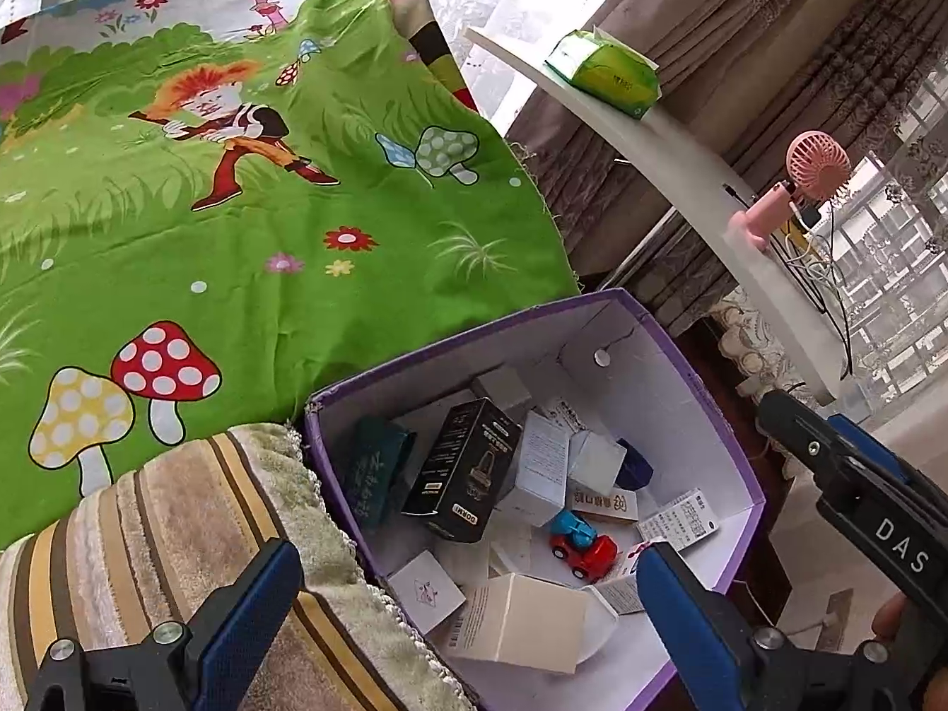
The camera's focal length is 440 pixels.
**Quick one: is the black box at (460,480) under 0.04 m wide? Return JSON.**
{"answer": false}

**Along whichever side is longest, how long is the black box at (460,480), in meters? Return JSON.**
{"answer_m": 0.089}

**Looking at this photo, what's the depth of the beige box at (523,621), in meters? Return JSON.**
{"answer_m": 0.209}

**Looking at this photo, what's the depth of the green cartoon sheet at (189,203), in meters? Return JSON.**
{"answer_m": 0.233}

